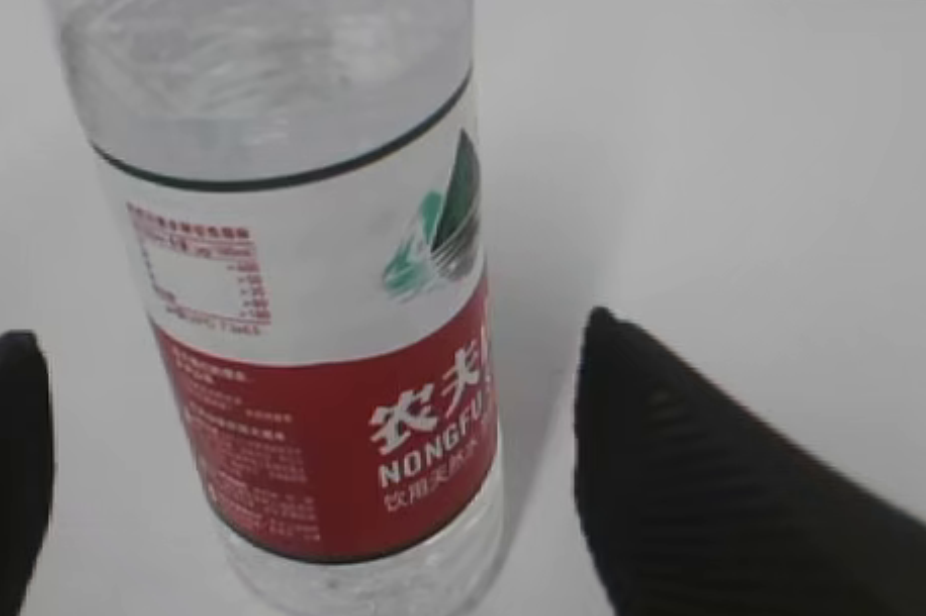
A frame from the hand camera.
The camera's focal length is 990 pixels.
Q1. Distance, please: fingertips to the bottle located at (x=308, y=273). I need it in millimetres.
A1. Approximately 26 millimetres.

